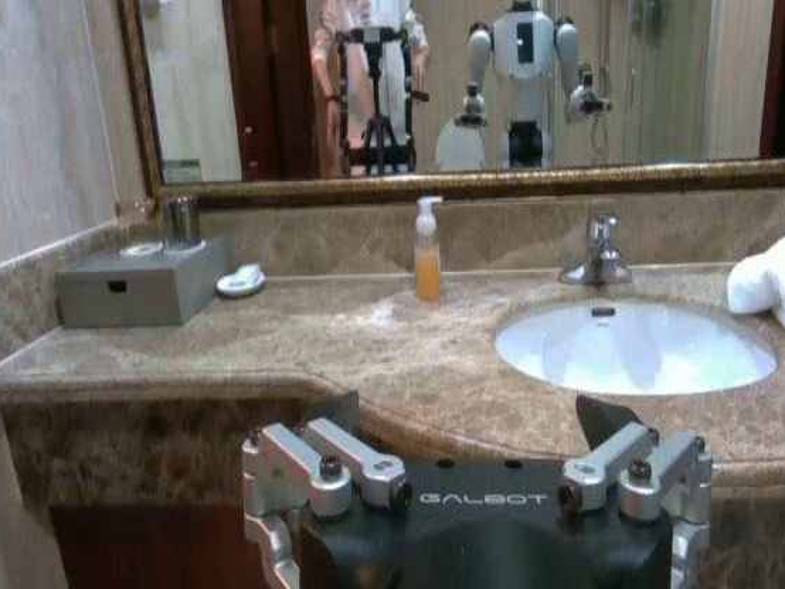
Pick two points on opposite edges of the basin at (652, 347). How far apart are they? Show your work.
Physical size ≈ 39.4 cm
Endpoints: (496, 347), (770, 347)
Size in the image = 770 − 496 = 274 px
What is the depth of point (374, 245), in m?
0.98
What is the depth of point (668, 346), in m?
0.75
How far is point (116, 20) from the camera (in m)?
0.91
